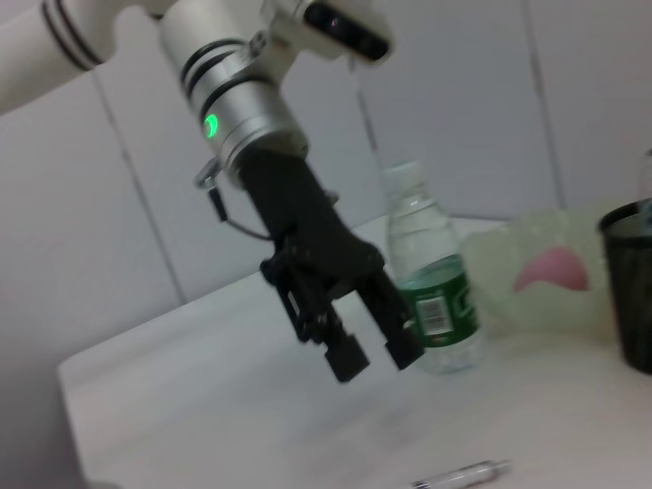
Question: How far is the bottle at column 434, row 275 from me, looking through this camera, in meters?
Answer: Estimated at 0.488 meters.

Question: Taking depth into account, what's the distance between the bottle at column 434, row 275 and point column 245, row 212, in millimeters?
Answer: It comes to 589 millimeters.

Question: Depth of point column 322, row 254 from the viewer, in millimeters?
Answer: Roughly 374 millimeters from the viewpoint.

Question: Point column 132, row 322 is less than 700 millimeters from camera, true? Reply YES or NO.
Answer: NO

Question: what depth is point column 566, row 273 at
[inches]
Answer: Depth: 21.3 inches.

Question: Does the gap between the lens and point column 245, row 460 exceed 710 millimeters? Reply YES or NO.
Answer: NO

